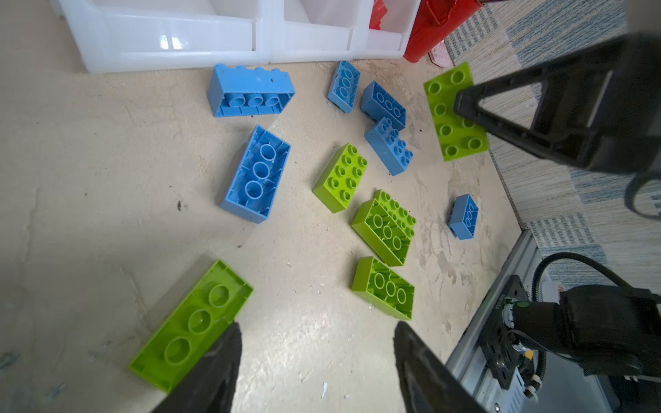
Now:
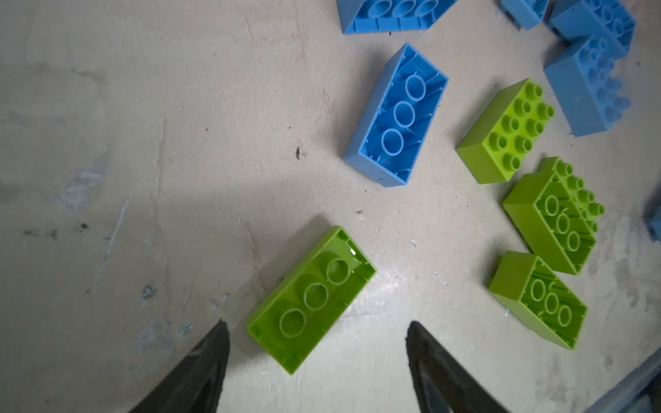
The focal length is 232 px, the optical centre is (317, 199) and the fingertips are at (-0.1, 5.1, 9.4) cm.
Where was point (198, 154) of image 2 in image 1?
[75, 216]
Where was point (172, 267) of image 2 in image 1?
[40, 328]
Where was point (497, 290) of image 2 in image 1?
[356, 288]
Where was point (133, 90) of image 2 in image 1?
[1, 166]
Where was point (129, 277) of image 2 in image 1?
out of view
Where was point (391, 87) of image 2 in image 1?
[248, 153]
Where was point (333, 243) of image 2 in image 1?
[212, 273]
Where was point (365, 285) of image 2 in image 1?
[245, 302]
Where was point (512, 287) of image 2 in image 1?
[362, 282]
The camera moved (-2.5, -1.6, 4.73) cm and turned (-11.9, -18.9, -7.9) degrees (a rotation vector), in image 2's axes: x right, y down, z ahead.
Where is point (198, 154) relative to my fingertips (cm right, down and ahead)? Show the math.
In image 1: (75, 216)
Lens distortion: small
Without the rotation = (75, 216) rotated by (11.9, 18.9, 7.9) degrees = (197, 147)
Shift in y = 147 − 154 = -7 px, too small to triangulate
Estimated depth ≈ 11.3 cm
Right of the camera ≈ -5.8 cm
Down from the camera ≈ -2.0 cm
From the fingertips = (right, down, depth) − fingertips = (-5.8, -2.0, 11.3) − (-0.1, 5.1, 9.4) = (-5.7, -7.1, 1.9) cm
Between the fingers? no
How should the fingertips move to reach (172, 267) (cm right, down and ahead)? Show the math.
In image 1: (40, 328)
Lens distortion: small, but non-square pixels can throw off triangulation
Estimated depth ≈ 10.9 cm
Right of the camera ≈ -6.8 cm
Down from the camera ≈ 3.0 cm
From the fingertips = (right, down, depth) − fingertips = (-6.8, 3.0, 10.9) − (-0.1, 5.1, 9.4) = (-6.7, -2.1, 1.5) cm
Between the fingers? no
